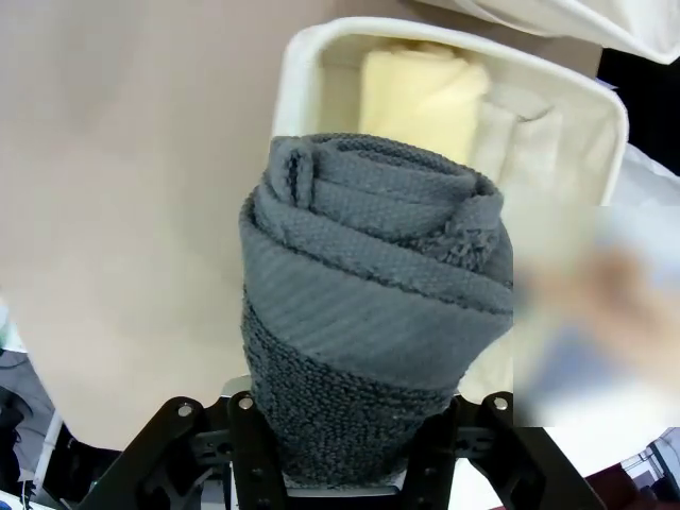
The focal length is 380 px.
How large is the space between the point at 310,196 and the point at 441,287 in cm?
3.4

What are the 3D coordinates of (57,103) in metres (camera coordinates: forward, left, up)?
(0.234, 0.229, 0.129)

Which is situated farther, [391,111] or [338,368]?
[391,111]

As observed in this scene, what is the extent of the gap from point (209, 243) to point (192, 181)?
0.194 feet

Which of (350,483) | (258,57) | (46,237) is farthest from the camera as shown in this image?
(46,237)

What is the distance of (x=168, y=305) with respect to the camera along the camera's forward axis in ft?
1.155

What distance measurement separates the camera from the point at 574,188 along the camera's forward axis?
261 mm

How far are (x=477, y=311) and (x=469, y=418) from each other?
0.155ft

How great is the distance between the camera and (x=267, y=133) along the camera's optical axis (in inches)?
11.16

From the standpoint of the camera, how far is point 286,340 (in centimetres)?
8.6

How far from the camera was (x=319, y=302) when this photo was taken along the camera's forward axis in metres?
0.080

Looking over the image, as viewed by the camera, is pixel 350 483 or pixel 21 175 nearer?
pixel 350 483

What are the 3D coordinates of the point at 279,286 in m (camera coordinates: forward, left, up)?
(0.082, 0.013, -0.005)

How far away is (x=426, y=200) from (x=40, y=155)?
1.097ft

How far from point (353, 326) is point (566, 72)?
7.73 inches

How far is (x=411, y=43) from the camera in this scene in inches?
7.83

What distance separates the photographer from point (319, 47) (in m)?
0.156

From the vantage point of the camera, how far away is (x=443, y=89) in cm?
20.0

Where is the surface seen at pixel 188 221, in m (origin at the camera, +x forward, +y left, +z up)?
(0.311, 0.129, 0.035)

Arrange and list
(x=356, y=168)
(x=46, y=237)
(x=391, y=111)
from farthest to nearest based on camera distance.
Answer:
1. (x=46, y=237)
2. (x=391, y=111)
3. (x=356, y=168)

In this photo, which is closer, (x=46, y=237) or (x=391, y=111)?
(x=391, y=111)

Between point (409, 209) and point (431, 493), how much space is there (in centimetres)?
6.6

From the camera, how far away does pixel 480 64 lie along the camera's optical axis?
7.98 inches
